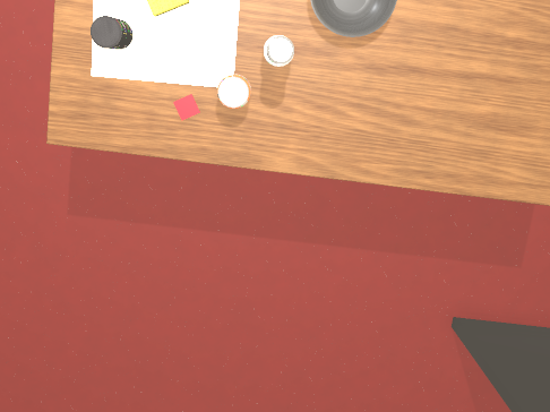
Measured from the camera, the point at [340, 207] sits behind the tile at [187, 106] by 3 feet.
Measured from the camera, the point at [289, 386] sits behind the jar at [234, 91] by 4 feet.
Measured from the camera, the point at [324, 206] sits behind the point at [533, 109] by 3 feet.
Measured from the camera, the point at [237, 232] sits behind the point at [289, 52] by 4 feet.
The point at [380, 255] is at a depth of 8 feet.
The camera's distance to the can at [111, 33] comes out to 4 feet.
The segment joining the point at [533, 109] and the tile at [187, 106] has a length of 3 feet.
